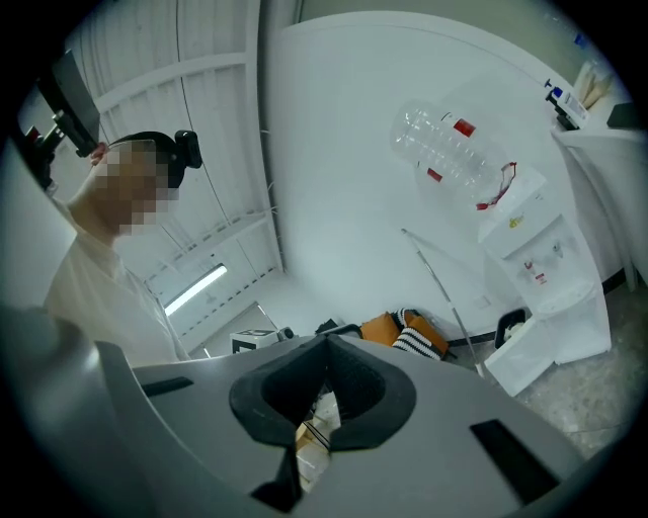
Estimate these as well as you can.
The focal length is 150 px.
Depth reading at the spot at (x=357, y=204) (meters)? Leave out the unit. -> 1.09
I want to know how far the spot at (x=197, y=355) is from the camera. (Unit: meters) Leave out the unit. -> 2.64
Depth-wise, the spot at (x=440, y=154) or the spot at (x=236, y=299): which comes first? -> spot at (x=440, y=154)
